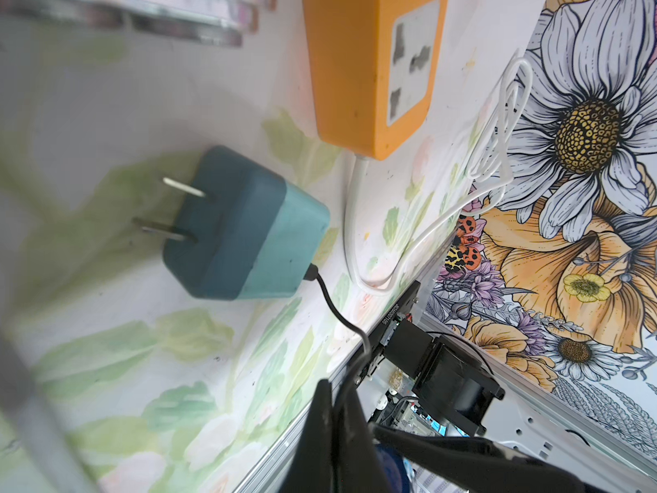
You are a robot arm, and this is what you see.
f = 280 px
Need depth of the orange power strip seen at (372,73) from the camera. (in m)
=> The camera is 0.088 metres from the orange power strip seen at (372,73).
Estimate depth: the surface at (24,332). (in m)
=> The depth is 0.072 metres.
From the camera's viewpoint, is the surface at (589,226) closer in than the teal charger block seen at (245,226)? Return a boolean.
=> false
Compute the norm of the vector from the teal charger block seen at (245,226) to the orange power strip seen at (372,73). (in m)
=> ~0.061 metres
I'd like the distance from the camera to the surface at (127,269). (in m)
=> It's about 0.085 metres away.
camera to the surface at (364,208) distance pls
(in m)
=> Depth: 0.189 metres.
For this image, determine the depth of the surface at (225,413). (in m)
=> 0.165 metres from the camera.
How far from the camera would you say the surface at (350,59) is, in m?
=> Depth: 0.090 metres.
